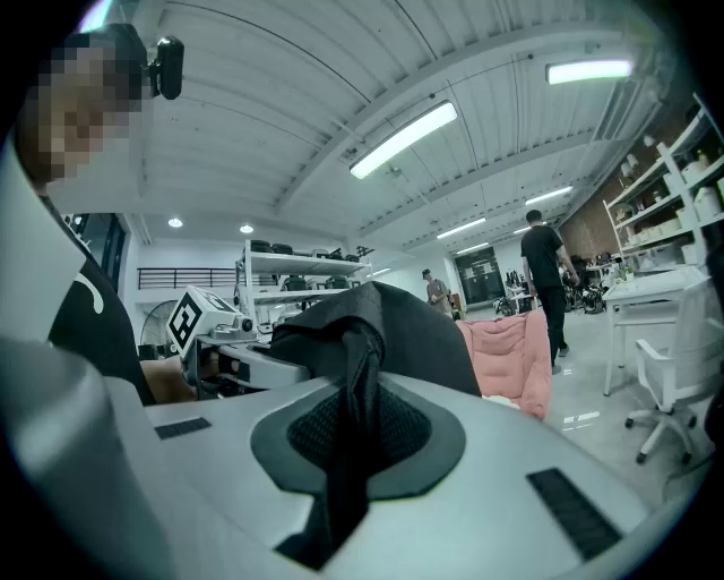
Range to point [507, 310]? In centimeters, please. ~384 cm
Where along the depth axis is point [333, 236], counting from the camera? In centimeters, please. ~346 cm
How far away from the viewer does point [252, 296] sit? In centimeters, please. ~155 cm
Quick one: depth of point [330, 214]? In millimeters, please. ~3079 mm
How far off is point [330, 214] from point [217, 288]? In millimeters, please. ~2603 mm
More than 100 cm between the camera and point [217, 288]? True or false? True
